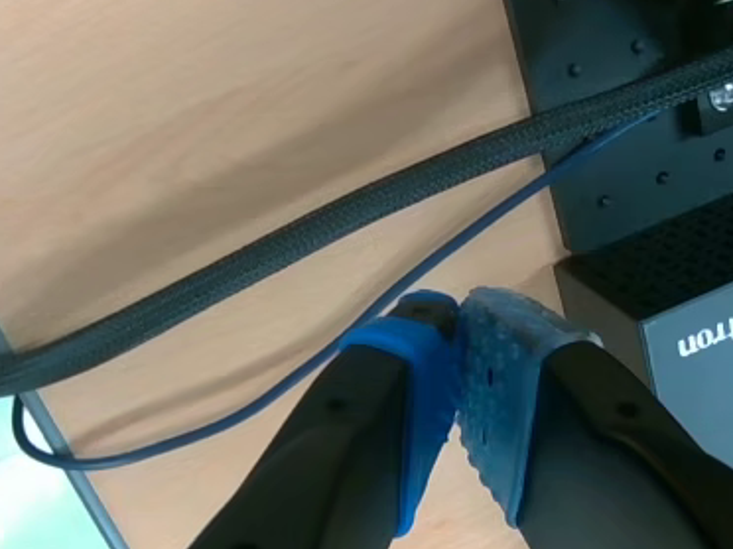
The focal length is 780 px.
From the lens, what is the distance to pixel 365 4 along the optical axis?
30.1cm

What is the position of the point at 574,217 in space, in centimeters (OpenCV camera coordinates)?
(9.1, -2.5, 33.9)

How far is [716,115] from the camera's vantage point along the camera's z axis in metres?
0.327

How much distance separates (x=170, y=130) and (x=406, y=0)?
104 millimetres

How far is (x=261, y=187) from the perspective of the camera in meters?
0.313

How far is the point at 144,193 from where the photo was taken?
30.4cm

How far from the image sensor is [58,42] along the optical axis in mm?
282

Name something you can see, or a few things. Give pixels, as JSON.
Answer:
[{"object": "black cable", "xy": [337, 219]}]

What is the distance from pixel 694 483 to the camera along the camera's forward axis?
76 millimetres

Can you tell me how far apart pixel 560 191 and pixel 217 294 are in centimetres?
15.2

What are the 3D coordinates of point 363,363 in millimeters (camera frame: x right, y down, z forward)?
(0, 12, 105)

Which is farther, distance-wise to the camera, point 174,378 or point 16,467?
point 16,467

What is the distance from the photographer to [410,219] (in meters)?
0.331

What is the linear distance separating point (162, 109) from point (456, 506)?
23.2 centimetres

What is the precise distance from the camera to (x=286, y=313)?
331 mm

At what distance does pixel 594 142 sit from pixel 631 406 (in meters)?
0.255

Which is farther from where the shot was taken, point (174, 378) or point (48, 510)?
point (48, 510)
